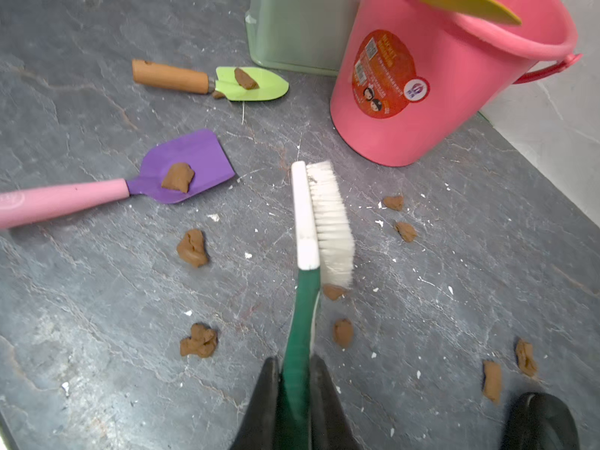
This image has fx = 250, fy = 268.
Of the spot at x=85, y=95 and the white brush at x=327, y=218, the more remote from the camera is the spot at x=85, y=95.
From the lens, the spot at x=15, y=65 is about 27 cm away.
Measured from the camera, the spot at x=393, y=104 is 27 cm away.
